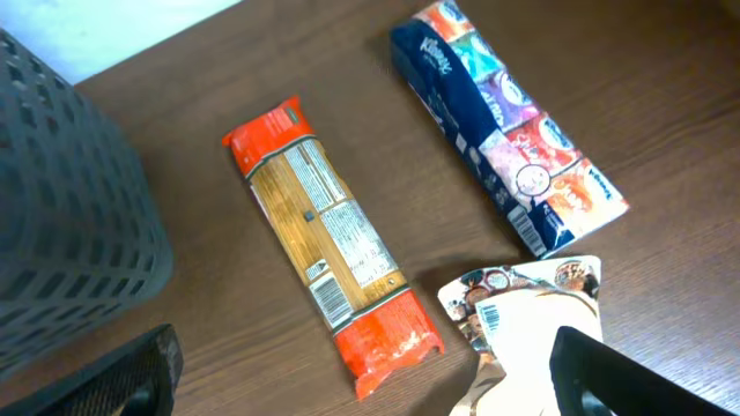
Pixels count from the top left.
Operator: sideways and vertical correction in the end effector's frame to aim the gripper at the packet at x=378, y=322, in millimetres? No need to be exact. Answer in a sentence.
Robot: Shift 9 millimeters to the right and 154 millimeters down.
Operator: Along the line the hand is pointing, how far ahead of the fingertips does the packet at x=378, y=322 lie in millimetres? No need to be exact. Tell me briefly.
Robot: 181 millimeters ahead.
